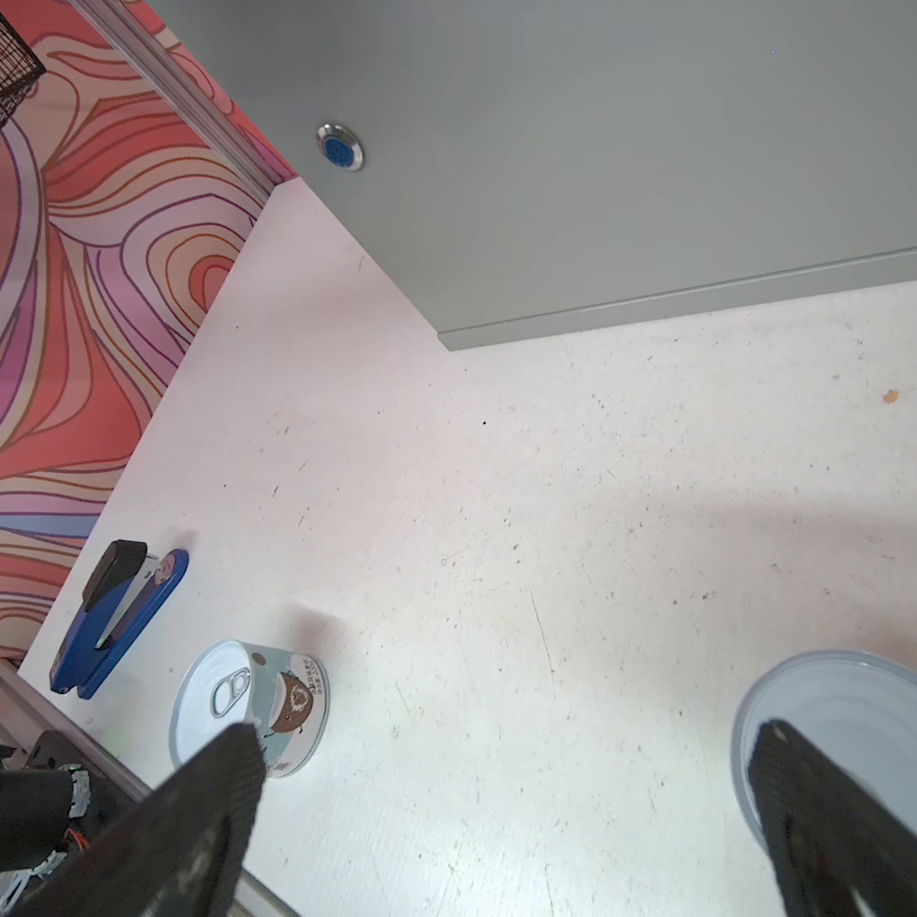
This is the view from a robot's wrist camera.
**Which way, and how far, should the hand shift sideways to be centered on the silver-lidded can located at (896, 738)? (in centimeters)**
Should be 12.7 cm to the right.

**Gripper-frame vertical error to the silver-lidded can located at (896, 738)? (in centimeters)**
You'd move 6.2 cm down.

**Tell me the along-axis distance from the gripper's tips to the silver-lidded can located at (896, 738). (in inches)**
1.8 in in the pointing direction.

